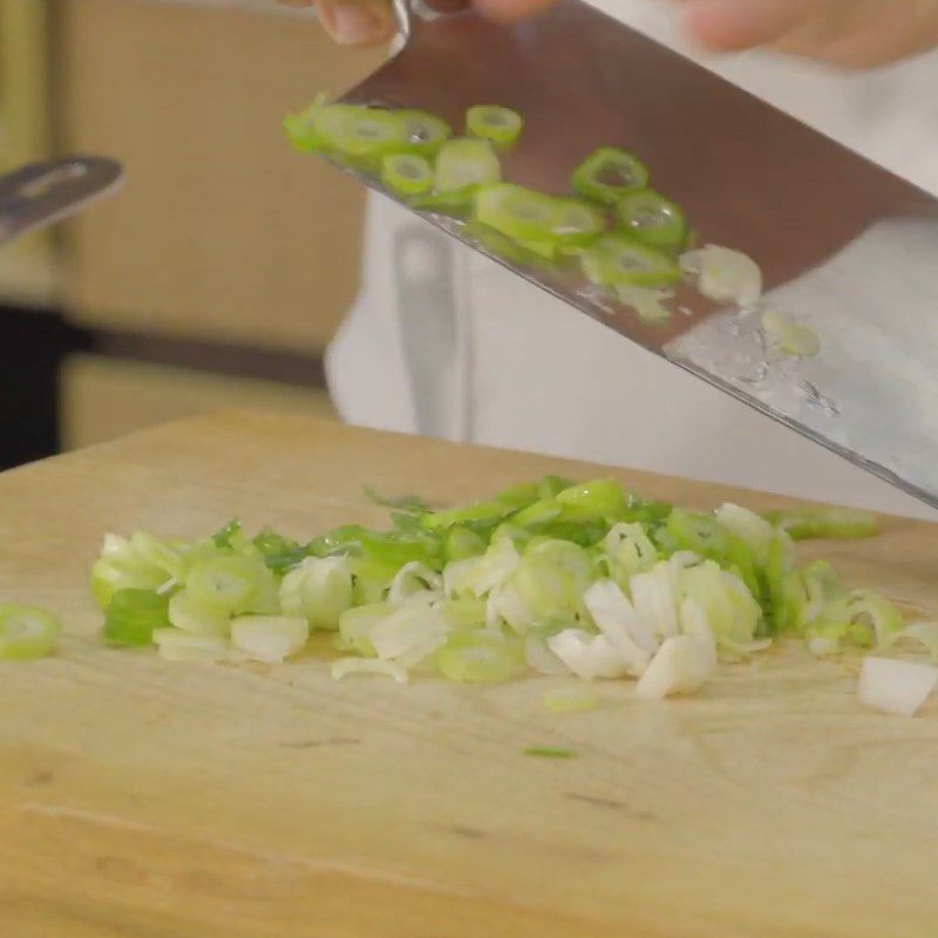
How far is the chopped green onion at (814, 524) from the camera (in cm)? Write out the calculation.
Endpoints: (771, 523), (877, 521)
Real size ≈ 2.3 cm
Apparent size = sqrt((877 - 771)^2 + (523 - 521)^2) = 106 px
Focal length ≈ 3480 px
Distance = focal length * real size / apparent size = 3480 * 2.3 / 106 = 75.5 cm
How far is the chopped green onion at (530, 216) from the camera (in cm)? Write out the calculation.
Endpoints: (473, 200), (603, 231)
Real size ≈ 2.7 cm
Apparent size = sqrt((603 - 473)^2 + (231 - 200)^2) = 134 px
Distance = focal length * real size / apparent size = 3480 * 2.7 / 134 = 70.1 cm
